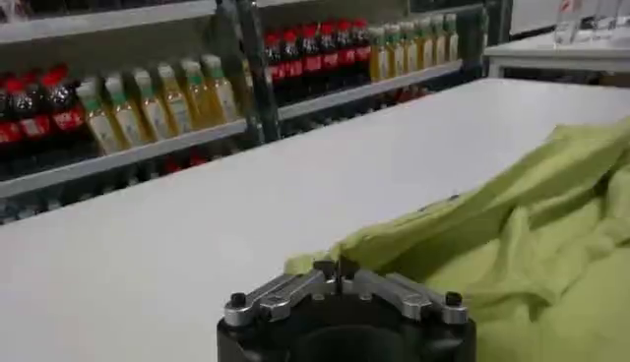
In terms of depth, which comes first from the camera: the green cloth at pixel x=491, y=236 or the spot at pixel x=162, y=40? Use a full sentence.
In this photo, of the green cloth at pixel x=491, y=236 and the spot at pixel x=162, y=40, the one closer to the camera is the green cloth at pixel x=491, y=236.
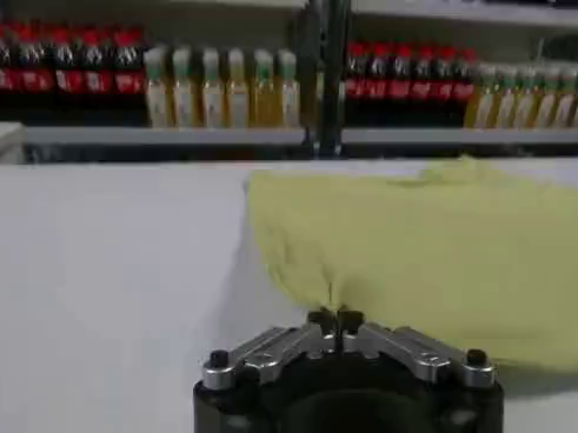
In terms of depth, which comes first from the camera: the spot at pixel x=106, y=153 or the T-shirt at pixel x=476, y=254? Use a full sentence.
In this photo, of the spot at pixel x=106, y=153 and the T-shirt at pixel x=476, y=254, the one closer to the camera is the T-shirt at pixel x=476, y=254.
